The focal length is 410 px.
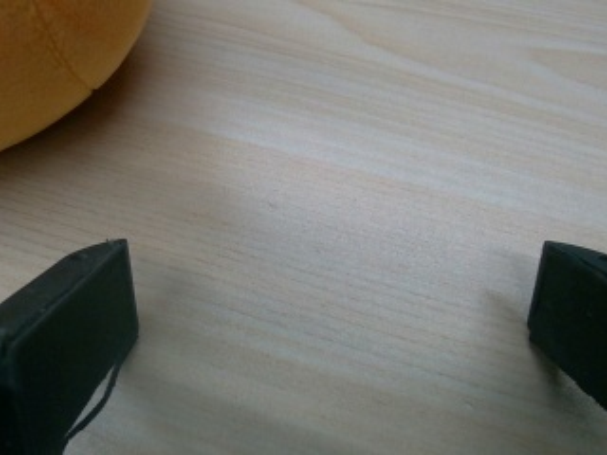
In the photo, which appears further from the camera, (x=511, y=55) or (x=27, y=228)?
(x=511, y=55)

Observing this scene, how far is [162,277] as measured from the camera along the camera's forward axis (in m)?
0.10

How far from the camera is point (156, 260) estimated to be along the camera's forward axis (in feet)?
0.35

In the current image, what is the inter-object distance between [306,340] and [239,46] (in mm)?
103

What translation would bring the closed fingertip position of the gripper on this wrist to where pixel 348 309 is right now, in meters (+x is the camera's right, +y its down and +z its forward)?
(0.004, 0.012, -0.011)

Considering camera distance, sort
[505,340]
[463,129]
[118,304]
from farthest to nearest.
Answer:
[463,129] > [505,340] > [118,304]

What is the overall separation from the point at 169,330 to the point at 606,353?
88mm

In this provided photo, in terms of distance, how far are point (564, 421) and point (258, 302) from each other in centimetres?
7.3

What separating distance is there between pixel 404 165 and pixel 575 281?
0.187 feet

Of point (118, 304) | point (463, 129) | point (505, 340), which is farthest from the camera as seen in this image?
point (463, 129)

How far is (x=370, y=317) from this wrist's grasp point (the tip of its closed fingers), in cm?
2.1

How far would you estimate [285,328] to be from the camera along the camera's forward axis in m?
0.10

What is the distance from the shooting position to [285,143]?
0.12m

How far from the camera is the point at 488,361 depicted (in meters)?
0.10

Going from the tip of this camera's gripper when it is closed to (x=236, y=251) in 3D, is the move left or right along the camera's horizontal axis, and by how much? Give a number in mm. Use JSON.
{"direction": "left", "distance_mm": 24}

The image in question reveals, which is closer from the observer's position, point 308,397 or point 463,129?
point 308,397

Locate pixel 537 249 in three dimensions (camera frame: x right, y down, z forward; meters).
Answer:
(0.062, 0.006, 0.110)

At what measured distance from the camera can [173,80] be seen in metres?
0.14

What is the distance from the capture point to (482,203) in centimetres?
11.6

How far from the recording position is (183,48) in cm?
14.2

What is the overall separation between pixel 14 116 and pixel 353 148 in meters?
0.09

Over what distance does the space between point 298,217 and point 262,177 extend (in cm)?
1.7

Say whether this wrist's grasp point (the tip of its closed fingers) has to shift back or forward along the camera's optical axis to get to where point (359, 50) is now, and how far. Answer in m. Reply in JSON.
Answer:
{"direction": "forward", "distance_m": 0.031}

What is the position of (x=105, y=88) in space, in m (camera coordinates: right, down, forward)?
(-0.065, -0.046, 0.132)

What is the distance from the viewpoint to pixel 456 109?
13.2 cm

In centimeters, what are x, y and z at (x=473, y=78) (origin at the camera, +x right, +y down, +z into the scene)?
(5.7, -5.0, 13.8)

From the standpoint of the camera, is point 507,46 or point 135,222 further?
point 507,46
